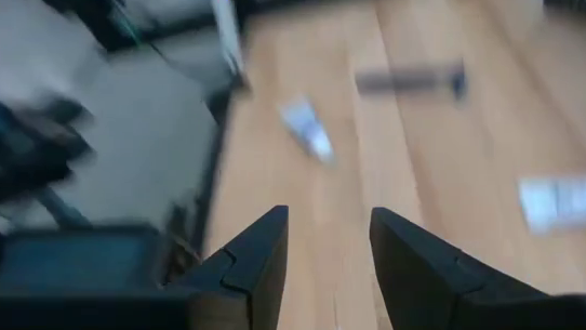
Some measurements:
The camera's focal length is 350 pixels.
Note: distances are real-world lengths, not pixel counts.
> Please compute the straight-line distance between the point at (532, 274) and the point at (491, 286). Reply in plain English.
In the real scene, the point at (532, 274) and the point at (491, 286) are separated by 219 millimetres, point to point.
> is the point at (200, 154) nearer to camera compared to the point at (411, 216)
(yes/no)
no
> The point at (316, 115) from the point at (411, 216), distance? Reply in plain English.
Going straight from the point at (316, 115) to the point at (411, 216) covers 157 millimetres.
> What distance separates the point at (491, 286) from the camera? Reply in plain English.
The depth at the point at (491, 286) is 60 millimetres.
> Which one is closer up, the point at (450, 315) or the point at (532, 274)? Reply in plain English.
From the camera's viewpoint, the closer of the point at (450, 315) and the point at (532, 274) is the point at (450, 315).
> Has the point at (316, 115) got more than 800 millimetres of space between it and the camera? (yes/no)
no
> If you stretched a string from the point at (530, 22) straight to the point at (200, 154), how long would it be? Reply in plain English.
The actual distance between the point at (530, 22) and the point at (200, 154) is close to 401 millimetres.
